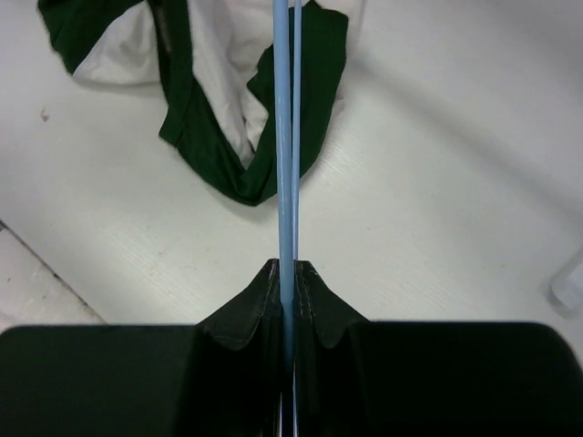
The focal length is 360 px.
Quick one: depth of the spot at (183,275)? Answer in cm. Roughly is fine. Approx. 43cm.
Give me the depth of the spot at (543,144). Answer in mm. Approx. 409mm.
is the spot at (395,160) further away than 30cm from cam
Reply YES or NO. YES.
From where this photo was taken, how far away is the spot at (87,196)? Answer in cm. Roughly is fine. Approx. 46cm.
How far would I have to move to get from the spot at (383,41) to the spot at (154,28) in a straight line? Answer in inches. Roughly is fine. Approx. 11in.
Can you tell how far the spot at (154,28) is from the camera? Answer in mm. Approx. 391mm.
